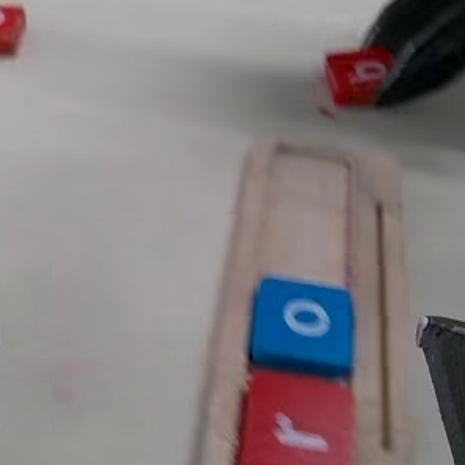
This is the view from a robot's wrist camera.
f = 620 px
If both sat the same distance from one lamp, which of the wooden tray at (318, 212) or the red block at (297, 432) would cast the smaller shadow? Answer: the red block
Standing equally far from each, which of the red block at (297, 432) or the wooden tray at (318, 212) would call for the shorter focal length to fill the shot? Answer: the wooden tray
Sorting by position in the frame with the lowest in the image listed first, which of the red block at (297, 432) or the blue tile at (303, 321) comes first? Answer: the red block
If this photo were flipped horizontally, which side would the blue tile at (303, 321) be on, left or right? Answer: left
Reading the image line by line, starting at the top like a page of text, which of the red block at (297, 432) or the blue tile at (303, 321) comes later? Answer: the red block
